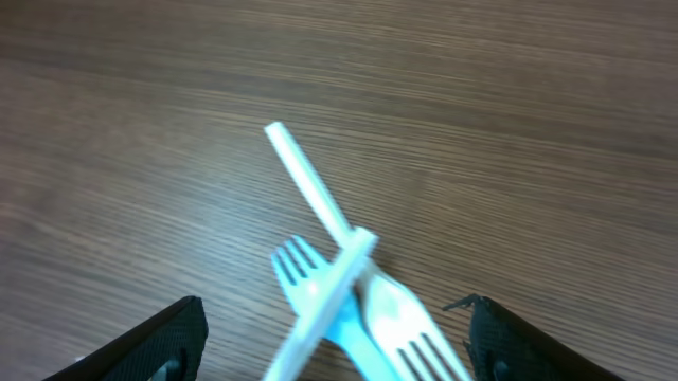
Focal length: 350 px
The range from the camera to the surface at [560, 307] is 15.6 cm.
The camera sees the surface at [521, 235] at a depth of 16.9 cm.
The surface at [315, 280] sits 16.3 cm from the camera.
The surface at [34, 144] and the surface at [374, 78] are 21.6 cm apart.
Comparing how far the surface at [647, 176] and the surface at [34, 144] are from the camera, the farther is the surface at [34, 144].
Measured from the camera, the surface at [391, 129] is 19.7 cm away.
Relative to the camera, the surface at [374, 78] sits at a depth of 21.1 cm.
